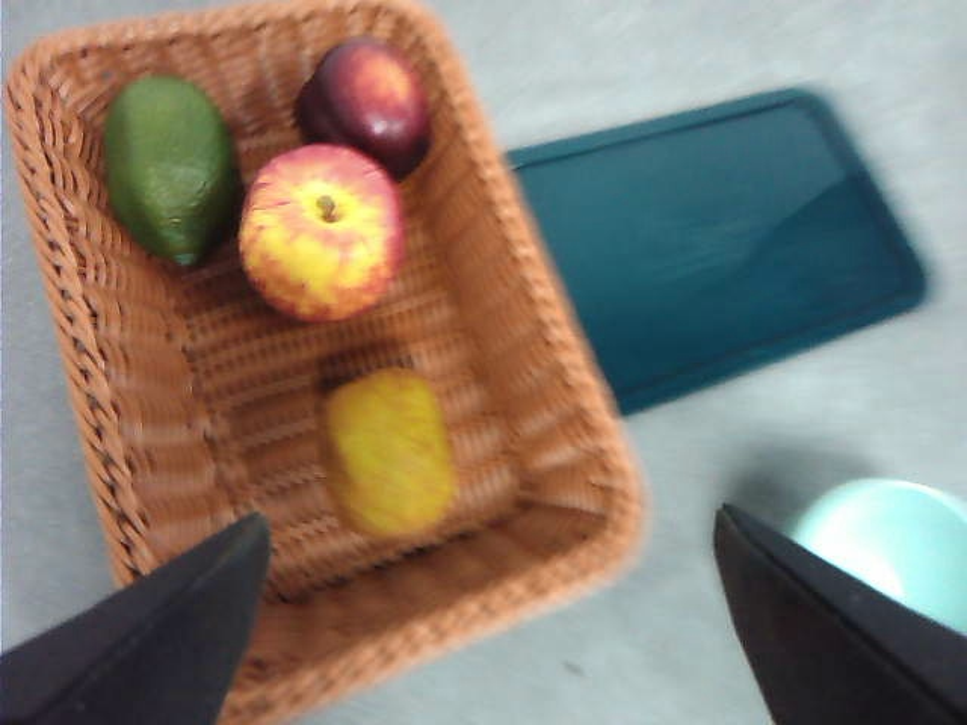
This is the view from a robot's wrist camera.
Operator: If an object sitting exactly at the photo's centre swapped places with the wicker basket at (197, 385), which way would the wicker basket at (197, 385) move, right or left?
Robot: right
Operator: To move the teal bowl at (887, 532) to the centre of the picture, should it be slid left or right?
Robot: left
Operator: To spot the teal bowl at (887, 532) near the beginning of an edge-to-edge sweep of the photo, should the sweep begin at the right or left edge?
Robot: right
